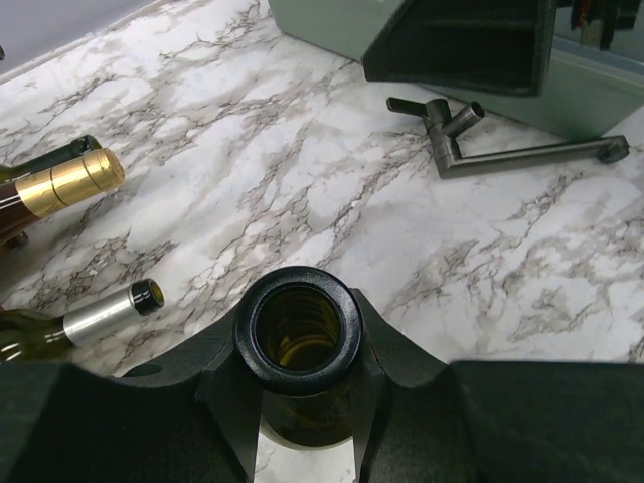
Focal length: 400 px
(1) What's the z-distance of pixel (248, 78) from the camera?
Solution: About 48.2 cm.
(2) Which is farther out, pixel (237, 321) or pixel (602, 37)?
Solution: Pixel (602, 37) is the farther one.
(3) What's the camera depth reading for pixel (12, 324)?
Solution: Roughly 29.4 cm from the viewpoint.
